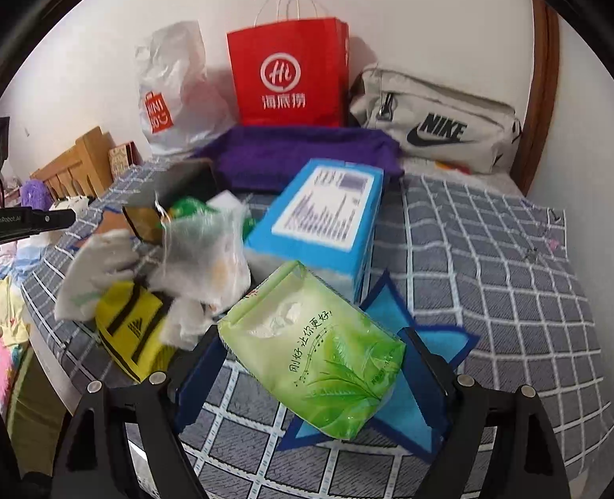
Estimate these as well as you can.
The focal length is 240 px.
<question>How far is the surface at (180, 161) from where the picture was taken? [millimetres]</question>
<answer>The surface at (180, 161) sits about 316 mm away.</answer>
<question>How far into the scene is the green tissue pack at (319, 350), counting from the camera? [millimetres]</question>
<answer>It's 95 mm away.</answer>
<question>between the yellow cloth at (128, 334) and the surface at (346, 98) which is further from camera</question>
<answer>I'd go with the surface at (346, 98).</answer>
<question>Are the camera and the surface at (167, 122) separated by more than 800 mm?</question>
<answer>No</answer>
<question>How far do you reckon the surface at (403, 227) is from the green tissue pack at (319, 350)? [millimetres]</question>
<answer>Close to 219 mm.</answer>
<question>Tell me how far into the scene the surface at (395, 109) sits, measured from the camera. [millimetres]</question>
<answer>It's about 387 mm away.</answer>
